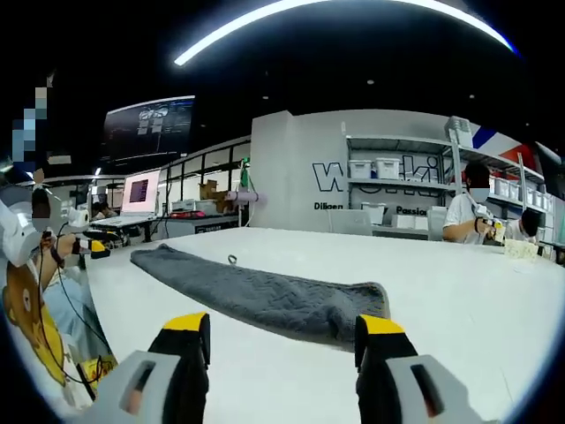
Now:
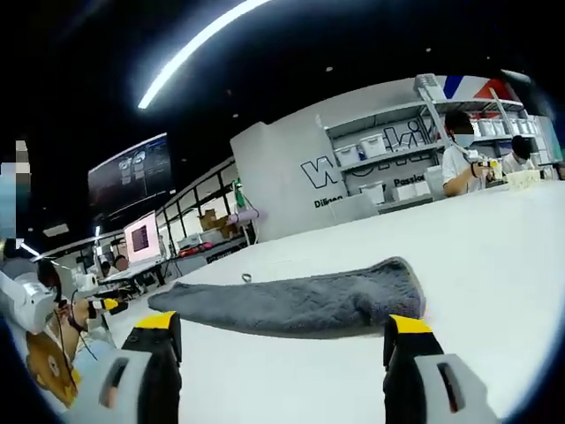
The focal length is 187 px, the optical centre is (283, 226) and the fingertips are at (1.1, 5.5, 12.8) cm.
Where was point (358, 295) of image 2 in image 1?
[333, 307]
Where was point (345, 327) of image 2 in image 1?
[314, 333]
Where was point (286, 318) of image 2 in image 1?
[261, 309]
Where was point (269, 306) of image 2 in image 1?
[248, 294]
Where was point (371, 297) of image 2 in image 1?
[344, 313]
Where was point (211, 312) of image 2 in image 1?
[192, 283]
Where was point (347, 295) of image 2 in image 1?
[323, 304]
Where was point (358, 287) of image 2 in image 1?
[335, 300]
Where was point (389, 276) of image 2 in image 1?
[365, 299]
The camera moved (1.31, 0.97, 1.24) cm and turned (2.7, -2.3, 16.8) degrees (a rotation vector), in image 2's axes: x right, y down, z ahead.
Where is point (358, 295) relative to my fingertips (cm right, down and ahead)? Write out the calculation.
Same point in image 1: (333, 307)
Lens distortion: too large to triangulate
Depth by eye ≈ 19.8 cm
Right of the camera ≈ 8.9 cm
Down from the camera ≈ 8.1 cm
From the fingertips = (right, down, depth) − fingertips = (8.9, 8.1, 19.8) − (1.1, 5.5, 12.8) = (7.8, 2.6, 7.0) cm
Is that point where the fingertips would close? no
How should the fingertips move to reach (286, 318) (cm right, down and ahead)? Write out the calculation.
Same point in image 1: (261, 309)
Lens distortion: small
With the camera's turn undone = (261, 309) rotated by (-2.7, 2.3, -16.8) degrees = (295, 321)
Disparity in x = 295 − 286 = 9 px, too small to triangulate
Depth by eye ≈ 24.5 cm
Right of the camera ≈ 0.4 cm
Down from the camera ≈ 13.1 cm
From the fingertips = (right, down, depth) − fingertips = (0.4, 13.1, 24.5) − (1.1, 5.5, 12.8) = (-0.7, 7.6, 11.7) cm
Is that point where the fingertips would close? no
